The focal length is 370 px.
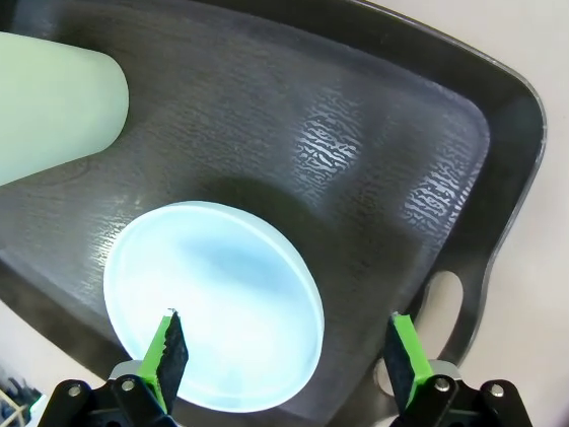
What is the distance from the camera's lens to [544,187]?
0.535 ft

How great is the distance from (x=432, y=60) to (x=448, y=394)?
137 millimetres

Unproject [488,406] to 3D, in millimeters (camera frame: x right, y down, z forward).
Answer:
(54, 50, 77)

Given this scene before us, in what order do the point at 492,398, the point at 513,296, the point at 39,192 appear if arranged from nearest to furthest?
the point at 492,398
the point at 513,296
the point at 39,192

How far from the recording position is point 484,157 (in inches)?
6.50

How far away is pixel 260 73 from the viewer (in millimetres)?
180

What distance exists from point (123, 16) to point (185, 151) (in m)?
0.096

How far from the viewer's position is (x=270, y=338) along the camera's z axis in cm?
16.0

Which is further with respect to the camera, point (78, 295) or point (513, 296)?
point (78, 295)

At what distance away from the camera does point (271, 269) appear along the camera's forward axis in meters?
0.149

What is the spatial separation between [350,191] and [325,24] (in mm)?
84

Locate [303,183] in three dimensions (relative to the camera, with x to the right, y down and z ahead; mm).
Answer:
(10, -16, 190)

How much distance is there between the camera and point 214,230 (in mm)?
149

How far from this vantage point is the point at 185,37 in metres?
0.183

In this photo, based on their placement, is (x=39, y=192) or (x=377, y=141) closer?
(x=377, y=141)

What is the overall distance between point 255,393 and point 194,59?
0.179m

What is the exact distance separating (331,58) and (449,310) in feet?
0.503

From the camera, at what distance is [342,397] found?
22.3 cm

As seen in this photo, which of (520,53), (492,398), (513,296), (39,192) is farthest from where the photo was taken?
(39,192)

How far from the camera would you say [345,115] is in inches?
6.95

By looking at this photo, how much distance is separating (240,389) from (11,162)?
154 mm

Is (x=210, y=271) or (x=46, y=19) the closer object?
(x=210, y=271)

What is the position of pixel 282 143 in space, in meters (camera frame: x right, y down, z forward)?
(-0.001, -0.036, 0.187)
